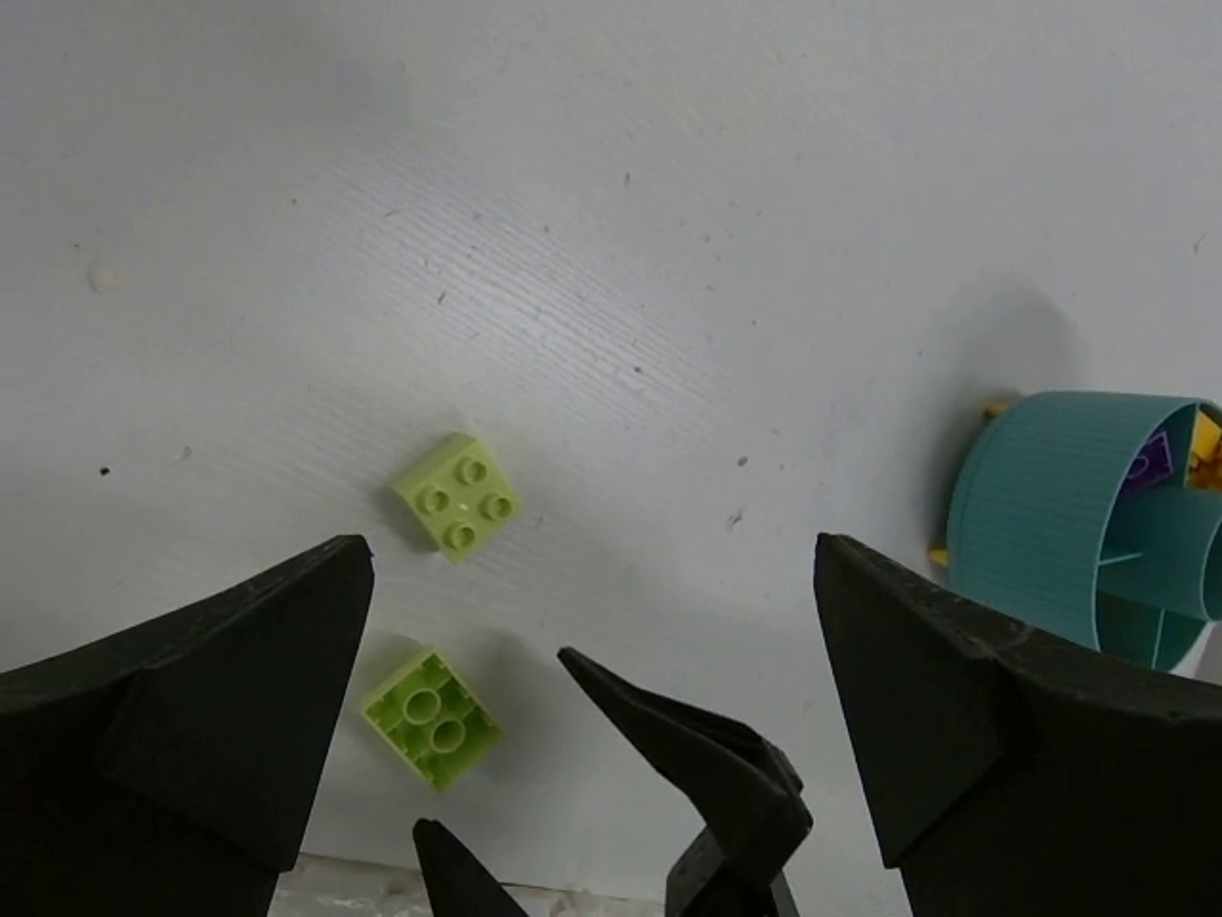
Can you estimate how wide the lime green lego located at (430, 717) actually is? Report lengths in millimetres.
About 31 mm
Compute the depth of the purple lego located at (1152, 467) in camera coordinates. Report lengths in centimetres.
About 35.6 cm
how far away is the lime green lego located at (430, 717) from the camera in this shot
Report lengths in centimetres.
About 25.7 cm
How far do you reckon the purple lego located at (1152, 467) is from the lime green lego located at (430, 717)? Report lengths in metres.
About 0.348 m
